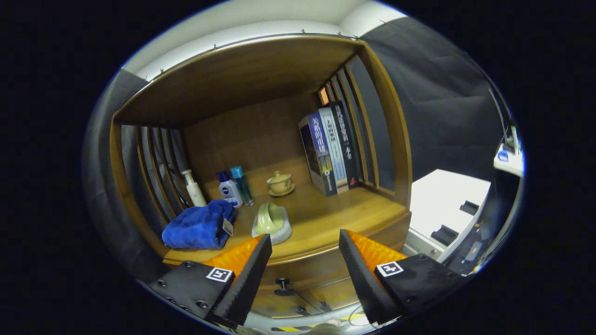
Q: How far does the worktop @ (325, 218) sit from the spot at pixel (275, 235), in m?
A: distance from the spot at pixel (275, 235) to the worktop @ (325, 218) is roughly 0.109 meters
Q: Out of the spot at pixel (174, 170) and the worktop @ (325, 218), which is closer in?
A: Looking at the spot at pixel (174, 170) and the worktop @ (325, 218), the camera sits closer to the worktop @ (325, 218).
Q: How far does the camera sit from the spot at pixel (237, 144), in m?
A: In this image, the depth of the spot at pixel (237, 144) is roughly 0.494 meters.
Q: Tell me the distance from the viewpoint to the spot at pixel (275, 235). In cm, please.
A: Looking through the camera, the spot at pixel (275, 235) is about 23.8 centimeters away.
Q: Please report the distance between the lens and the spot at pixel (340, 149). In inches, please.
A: The estimated depth of the spot at pixel (340, 149) from the camera is 14.5 inches.
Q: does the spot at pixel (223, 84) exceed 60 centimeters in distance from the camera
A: no
